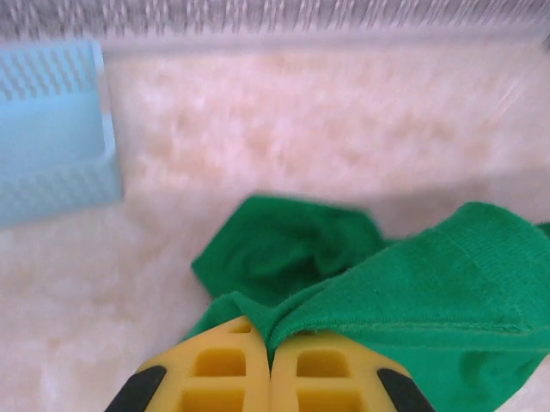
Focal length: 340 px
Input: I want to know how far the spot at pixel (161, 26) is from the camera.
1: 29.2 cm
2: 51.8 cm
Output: 2
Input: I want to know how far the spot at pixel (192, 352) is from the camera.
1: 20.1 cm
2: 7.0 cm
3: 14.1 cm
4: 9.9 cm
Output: 2
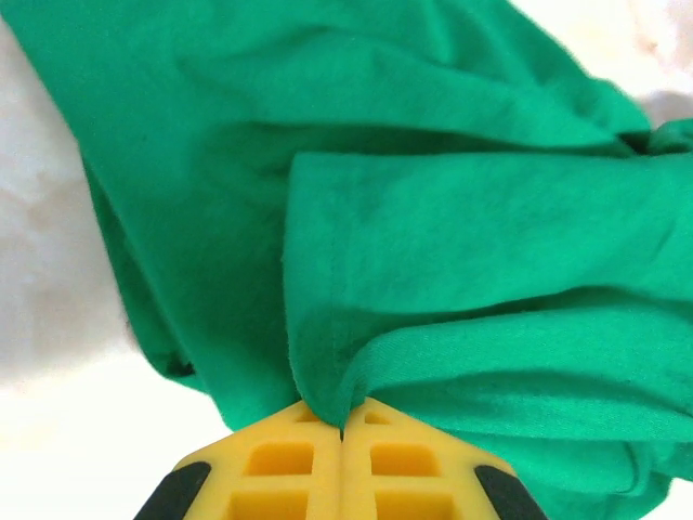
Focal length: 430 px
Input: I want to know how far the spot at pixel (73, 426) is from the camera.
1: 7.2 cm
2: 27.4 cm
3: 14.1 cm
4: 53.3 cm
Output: 3
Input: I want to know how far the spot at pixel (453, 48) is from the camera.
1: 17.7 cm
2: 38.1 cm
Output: 1
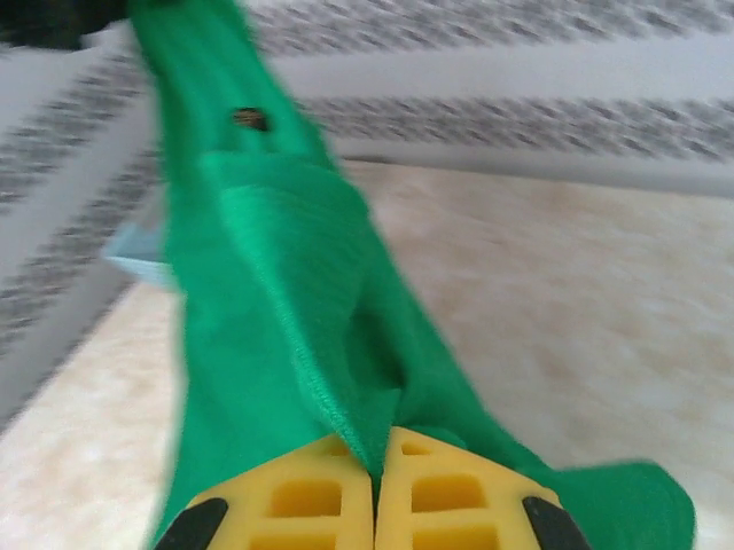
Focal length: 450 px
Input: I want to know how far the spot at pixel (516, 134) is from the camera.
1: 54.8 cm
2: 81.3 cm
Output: 1
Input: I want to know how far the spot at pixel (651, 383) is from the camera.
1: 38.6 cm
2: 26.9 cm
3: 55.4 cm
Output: 1
